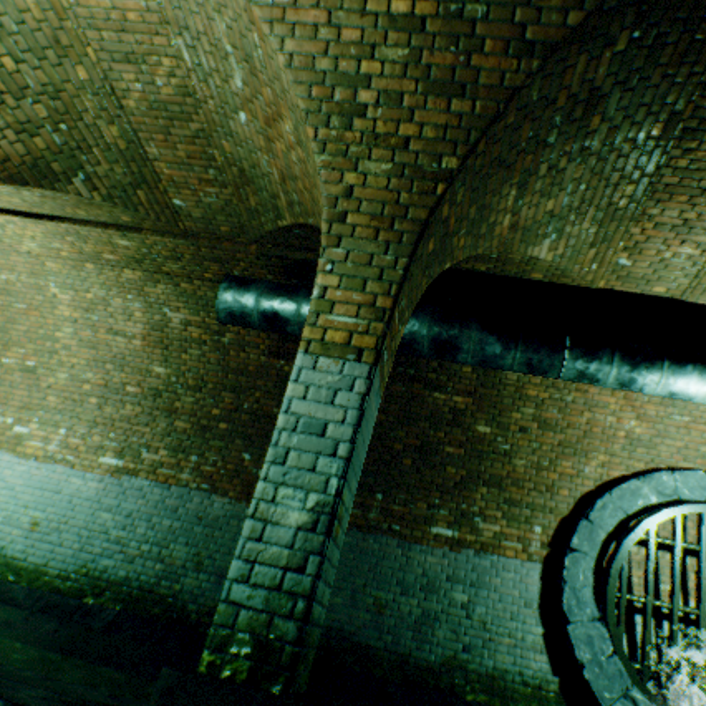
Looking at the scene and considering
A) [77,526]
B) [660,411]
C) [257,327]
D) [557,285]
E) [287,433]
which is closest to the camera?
[287,433]

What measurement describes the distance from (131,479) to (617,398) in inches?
275

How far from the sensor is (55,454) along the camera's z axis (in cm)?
843

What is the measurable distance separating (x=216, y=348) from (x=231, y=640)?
6.16 meters

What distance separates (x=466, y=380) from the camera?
24.3ft

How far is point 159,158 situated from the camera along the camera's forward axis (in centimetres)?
572

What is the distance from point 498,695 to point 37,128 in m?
7.95

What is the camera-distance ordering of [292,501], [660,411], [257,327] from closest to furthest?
[292,501], [257,327], [660,411]

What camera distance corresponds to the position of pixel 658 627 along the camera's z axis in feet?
21.3

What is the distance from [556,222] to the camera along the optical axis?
15.4 ft

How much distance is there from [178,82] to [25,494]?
6.47m

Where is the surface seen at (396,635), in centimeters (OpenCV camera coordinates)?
(57, 351, 678)

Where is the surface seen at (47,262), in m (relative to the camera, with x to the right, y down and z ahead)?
(-4.56, -1.38, 8.24)

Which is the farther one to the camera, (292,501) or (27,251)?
(27,251)

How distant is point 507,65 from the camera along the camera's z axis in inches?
126

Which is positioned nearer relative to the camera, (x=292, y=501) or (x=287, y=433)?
(x=292, y=501)

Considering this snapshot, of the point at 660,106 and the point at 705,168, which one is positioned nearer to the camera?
the point at 660,106

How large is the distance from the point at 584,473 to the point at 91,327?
25.3 feet

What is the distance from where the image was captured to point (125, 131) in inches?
215

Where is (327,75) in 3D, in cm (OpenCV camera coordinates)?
(-16, -186, 347)

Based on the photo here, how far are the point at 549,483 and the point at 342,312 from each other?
540 cm

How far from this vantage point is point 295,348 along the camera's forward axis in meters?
7.90

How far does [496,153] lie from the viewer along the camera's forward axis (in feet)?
11.6
